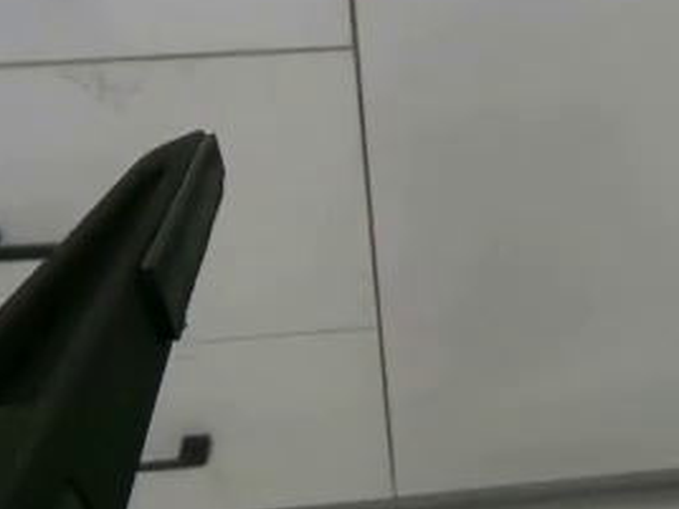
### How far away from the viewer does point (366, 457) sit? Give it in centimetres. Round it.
67

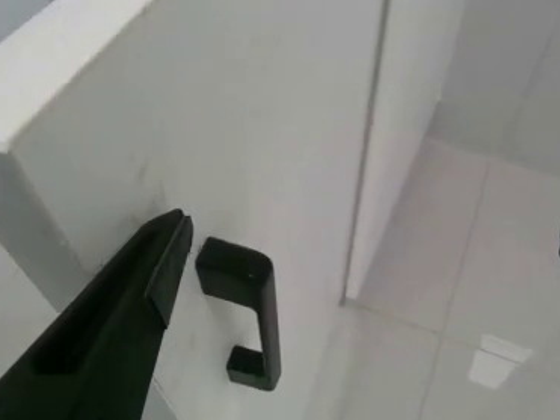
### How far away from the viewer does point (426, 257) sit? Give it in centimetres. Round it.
91

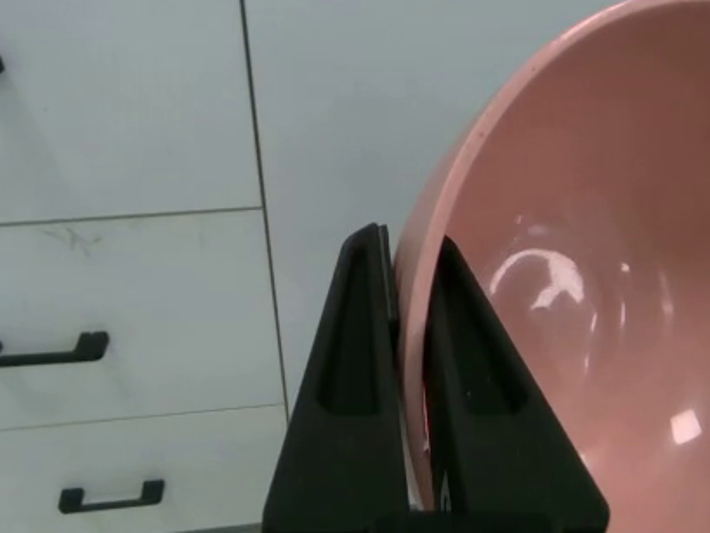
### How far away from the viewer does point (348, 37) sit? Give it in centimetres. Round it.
33

